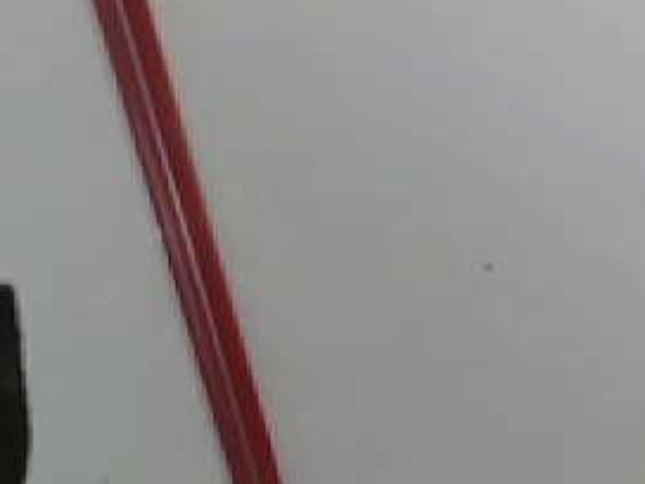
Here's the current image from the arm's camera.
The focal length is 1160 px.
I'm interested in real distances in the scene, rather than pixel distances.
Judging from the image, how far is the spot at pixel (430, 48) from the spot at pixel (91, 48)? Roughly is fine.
About 3 inches.
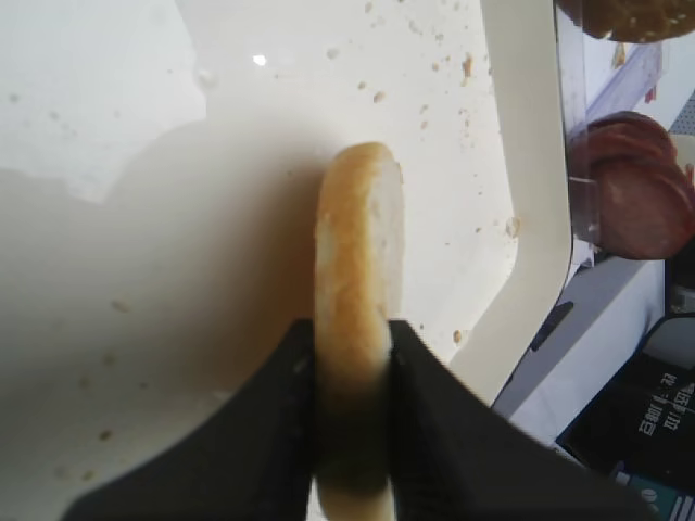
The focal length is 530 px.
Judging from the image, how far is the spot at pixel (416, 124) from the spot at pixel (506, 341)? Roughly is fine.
About 5 inches.
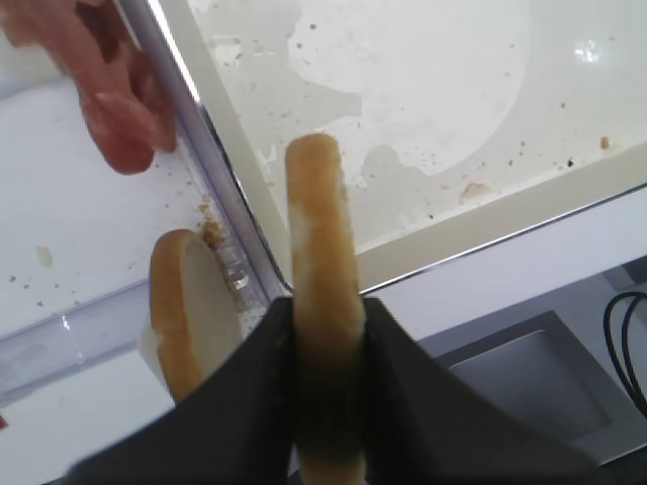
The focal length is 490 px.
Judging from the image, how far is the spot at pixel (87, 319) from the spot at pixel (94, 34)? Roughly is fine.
About 6 inches.
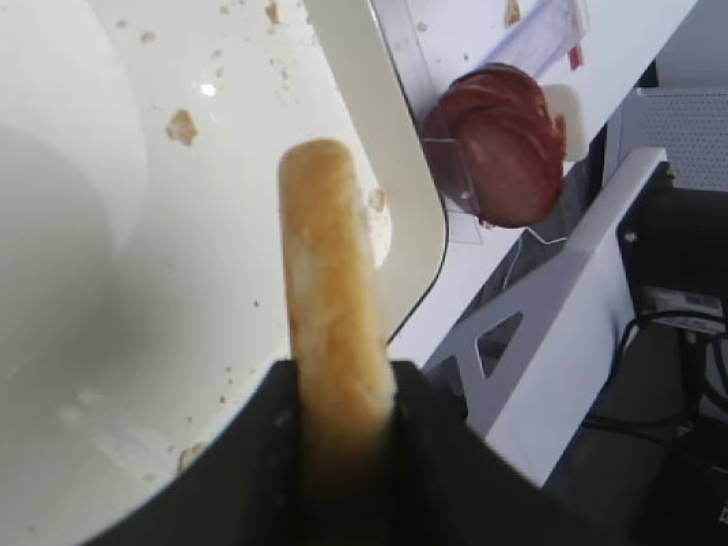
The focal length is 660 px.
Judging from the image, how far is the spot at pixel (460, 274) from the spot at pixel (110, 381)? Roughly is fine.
About 8 inches.
